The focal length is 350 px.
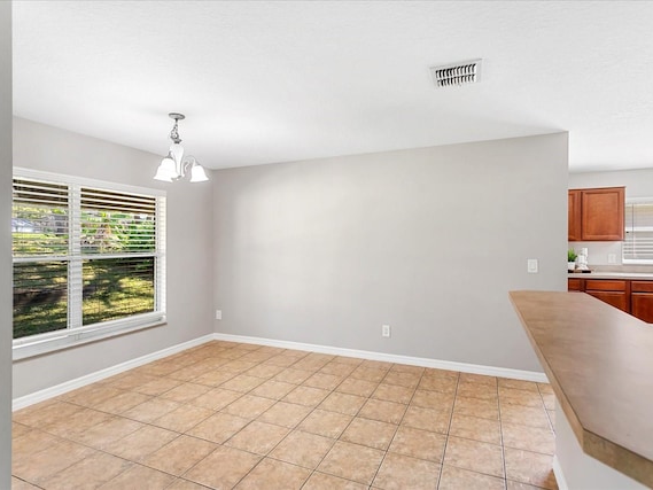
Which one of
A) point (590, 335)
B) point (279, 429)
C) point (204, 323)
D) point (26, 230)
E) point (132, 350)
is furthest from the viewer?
point (204, 323)

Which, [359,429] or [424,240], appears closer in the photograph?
[359,429]

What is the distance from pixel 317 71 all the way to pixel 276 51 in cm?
31

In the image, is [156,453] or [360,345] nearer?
[156,453]

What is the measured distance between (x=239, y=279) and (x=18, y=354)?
2.28 metres

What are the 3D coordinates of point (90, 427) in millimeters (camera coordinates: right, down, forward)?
(-1716, 1329, 2624)

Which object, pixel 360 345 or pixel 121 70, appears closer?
pixel 121 70

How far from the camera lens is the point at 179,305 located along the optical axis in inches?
173

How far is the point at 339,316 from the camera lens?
13.7ft

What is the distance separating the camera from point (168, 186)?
4.23 m

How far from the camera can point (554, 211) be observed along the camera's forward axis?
3210 mm

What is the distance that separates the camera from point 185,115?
113 inches

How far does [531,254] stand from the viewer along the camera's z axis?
3.30 meters

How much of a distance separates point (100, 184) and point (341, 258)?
2.60 metres

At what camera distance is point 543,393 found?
2985 mm

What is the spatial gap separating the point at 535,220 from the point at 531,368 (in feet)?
4.70

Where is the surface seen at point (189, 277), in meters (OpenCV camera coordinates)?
(-1.74, 0.41, 4.56)

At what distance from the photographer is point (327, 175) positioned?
13.8 feet

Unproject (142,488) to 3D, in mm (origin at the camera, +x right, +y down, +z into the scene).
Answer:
(-1010, 1344, 1976)

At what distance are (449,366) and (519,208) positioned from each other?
5.80ft

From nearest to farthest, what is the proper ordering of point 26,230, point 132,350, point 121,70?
point 121,70
point 26,230
point 132,350

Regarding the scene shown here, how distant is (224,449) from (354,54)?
2.55m

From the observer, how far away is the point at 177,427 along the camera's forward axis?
8.56ft
